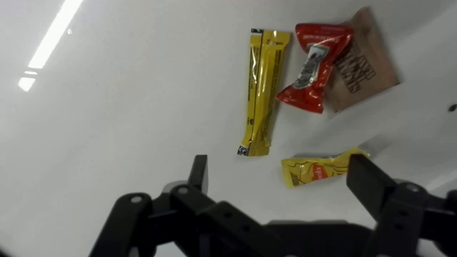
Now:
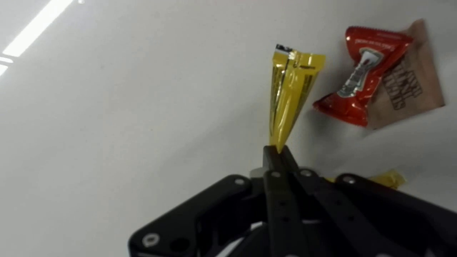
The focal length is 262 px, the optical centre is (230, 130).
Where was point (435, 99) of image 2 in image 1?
[390, 78]
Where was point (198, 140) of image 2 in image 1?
[184, 136]
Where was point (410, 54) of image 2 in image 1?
[359, 41]
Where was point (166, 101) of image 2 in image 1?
[151, 105]
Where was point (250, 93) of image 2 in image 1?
[221, 91]
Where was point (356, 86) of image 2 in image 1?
[311, 76]
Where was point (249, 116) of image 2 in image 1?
[223, 111]
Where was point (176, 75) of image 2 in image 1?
[154, 83]
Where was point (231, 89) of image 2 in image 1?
[204, 89]
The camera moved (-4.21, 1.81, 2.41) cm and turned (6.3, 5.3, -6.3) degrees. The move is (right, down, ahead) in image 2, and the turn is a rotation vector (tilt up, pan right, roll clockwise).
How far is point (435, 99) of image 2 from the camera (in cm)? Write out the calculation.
In image 1: (390, 78)
Lens distortion: small
Without the rotation = (390, 78) rotated by (-6.3, -5.3, 6.3) degrees = (360, 125)
Parallax in x = 360 − 435 = -75 px
Pixels from centre = 360 − 230 = 130 px
Depth = (focal length × move right − pixels from centre × move ahead) / parallax = (262 × (-4.21) − 130 × 2.41) / (-75) = (-1103.02 − 313.3) / (-75) = -1416.32 / (-75) = 18.9 cm
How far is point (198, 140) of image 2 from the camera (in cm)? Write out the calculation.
In image 1: (184, 136)
Lens distortion: small
Without the rotation = (184, 136) rotated by (-6.3, -5.3, 6.3) degrees = (156, 159)
Parallax in x = 156 − 198 = -42 px
Pixels from centre = 156 − 230 = -74 px
Depth = (focal length × move right − pixels from centre × move ahead) / parallax = (262 × (-4.21) − (-74) × 2.41) / (-42) = (-1103.02 − (-178.34)) / (-42) = -924.68 / (-42) = 22.0 cm
